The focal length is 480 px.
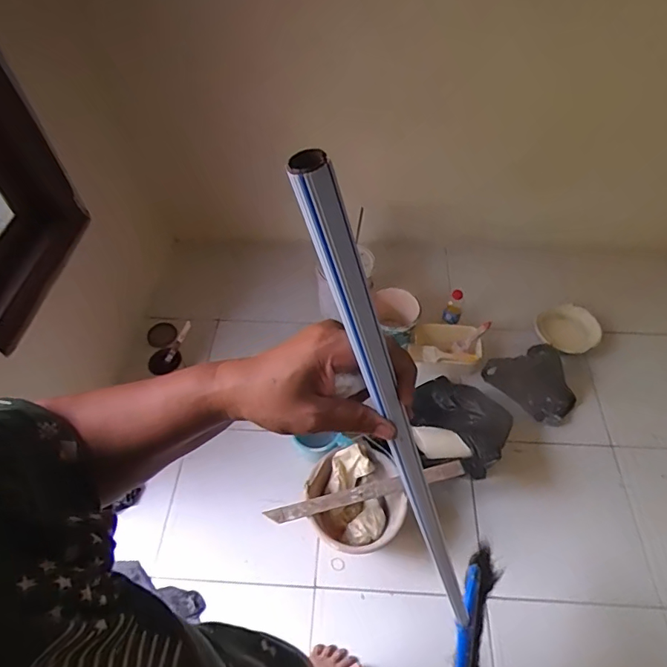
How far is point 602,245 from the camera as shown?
1.455 m

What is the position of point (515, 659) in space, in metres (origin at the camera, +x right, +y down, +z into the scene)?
(0.394, 0.707, 1.045)

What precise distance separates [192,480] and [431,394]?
67.5cm

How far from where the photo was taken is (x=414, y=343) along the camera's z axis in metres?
1.423

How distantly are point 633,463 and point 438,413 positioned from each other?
52.0 cm

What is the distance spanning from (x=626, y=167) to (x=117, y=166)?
1.313 m

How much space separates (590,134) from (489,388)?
0.687 meters

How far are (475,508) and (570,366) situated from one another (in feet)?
1.644

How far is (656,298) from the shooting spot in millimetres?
1504

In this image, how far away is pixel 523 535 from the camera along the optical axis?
1.164 meters

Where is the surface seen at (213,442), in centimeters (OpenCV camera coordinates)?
(-31.4, 28.5, 126.0)

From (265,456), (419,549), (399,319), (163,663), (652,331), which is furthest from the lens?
(652,331)

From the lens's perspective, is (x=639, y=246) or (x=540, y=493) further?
(x=639, y=246)

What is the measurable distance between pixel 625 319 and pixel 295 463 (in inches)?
45.24

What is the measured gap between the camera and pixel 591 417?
1.324 m

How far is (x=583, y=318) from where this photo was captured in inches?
56.84

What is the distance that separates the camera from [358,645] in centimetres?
105.7

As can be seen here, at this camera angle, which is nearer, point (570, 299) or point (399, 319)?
point (399, 319)

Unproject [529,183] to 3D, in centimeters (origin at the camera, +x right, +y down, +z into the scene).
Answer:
(50.2, -38.4, 123.0)

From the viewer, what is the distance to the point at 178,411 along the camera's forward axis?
0.340 meters

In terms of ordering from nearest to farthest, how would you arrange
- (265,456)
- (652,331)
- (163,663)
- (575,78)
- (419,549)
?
(163,663), (575,78), (419,549), (265,456), (652,331)

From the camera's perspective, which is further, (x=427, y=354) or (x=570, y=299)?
(x=570, y=299)

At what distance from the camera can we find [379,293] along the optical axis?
1418 millimetres
